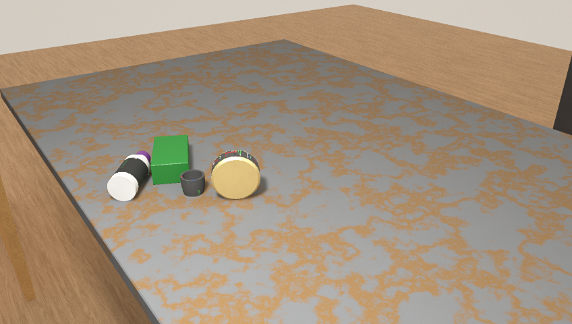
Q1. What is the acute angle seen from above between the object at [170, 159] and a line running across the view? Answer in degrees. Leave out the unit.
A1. 80

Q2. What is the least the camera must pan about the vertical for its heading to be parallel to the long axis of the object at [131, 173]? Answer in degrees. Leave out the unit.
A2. 4

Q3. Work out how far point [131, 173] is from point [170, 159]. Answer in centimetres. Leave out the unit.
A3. 8.2

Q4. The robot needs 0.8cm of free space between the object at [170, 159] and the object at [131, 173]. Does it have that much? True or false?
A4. False

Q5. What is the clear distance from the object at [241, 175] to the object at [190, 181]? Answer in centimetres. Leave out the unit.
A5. 1.5

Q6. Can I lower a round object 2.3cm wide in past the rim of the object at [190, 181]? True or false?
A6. True

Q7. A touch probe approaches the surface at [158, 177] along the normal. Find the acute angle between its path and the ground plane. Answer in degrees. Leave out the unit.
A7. 0

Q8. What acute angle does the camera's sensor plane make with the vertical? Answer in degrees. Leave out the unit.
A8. 27

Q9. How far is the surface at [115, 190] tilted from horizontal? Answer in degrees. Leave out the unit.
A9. 90

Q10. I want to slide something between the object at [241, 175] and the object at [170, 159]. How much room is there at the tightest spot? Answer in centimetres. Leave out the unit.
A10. 6.4

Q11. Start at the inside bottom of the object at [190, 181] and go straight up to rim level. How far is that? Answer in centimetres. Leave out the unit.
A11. 2.8

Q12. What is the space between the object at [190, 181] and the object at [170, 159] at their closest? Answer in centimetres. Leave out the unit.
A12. 1.5

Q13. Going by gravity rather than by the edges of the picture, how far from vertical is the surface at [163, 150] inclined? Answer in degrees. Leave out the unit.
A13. 90

